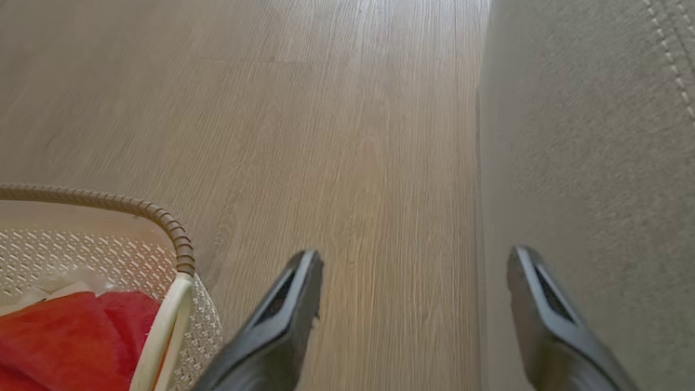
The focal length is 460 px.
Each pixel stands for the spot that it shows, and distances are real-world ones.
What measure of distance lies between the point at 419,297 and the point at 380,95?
276mm

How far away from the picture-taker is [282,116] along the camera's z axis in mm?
589

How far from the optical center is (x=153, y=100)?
2.058 feet

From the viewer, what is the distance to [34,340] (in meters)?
0.353

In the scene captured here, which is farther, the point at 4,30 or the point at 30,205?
the point at 4,30

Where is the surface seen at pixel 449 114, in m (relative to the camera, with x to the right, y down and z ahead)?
(0.130, -0.102, 0.572)

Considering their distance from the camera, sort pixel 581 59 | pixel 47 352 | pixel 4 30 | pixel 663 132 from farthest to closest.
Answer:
pixel 4 30 > pixel 47 352 > pixel 581 59 > pixel 663 132

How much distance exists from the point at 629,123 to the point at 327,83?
48.7cm

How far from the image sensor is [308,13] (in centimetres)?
70.7

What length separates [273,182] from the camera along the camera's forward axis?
1.747 ft

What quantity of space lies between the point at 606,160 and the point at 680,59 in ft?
0.146

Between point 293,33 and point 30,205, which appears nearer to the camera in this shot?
point 30,205

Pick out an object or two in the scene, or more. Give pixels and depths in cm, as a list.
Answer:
- cream basket (0, 243): 38.6 cm

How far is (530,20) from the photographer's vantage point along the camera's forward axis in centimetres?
25.3

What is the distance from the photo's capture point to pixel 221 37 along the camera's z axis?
68.9cm

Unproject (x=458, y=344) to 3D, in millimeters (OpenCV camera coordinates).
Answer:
(102, 138, 418)

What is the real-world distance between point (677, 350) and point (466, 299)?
1.065 ft

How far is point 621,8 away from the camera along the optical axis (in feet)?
0.601
